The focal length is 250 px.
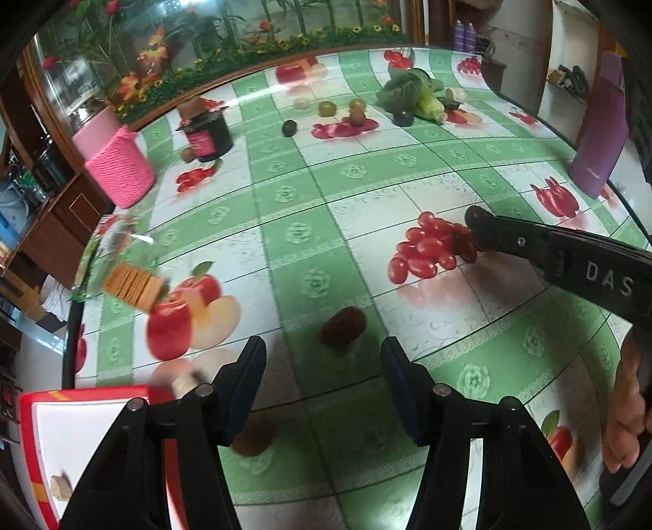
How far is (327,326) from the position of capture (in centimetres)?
15.0

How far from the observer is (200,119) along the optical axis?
24.8 centimetres

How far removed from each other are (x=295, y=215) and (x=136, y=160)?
0.256m

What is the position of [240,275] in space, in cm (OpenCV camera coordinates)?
(-6.2, 0.0, 17.9)

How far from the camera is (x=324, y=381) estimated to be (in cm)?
13.4

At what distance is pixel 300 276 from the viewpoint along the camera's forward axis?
0.171 m

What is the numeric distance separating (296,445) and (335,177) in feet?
0.712

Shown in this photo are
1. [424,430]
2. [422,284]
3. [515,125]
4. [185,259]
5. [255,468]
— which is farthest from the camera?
[515,125]

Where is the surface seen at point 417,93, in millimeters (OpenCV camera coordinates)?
(121, -235, 245)

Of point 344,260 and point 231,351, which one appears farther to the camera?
point 344,260

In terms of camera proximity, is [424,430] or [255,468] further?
[255,468]

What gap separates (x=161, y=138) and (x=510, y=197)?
0.538 metres

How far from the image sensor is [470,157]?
8.82 inches

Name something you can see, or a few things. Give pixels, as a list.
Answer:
- red-rimmed tray (82, 402)

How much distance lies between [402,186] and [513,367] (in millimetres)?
170

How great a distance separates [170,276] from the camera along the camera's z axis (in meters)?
0.191

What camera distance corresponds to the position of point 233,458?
113 mm

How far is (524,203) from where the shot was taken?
0.182 meters
